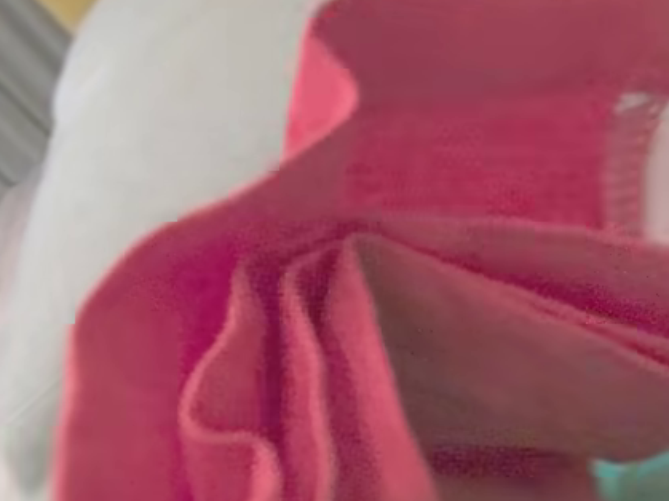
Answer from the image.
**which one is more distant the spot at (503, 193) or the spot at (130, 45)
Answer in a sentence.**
I'd go with the spot at (130, 45).

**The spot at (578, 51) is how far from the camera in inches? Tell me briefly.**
Close to 4.2 inches.

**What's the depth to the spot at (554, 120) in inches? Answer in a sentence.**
It's roughly 4.2 inches from the lens.

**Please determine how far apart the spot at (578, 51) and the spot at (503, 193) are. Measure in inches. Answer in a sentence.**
That's roughly 0.8 inches.

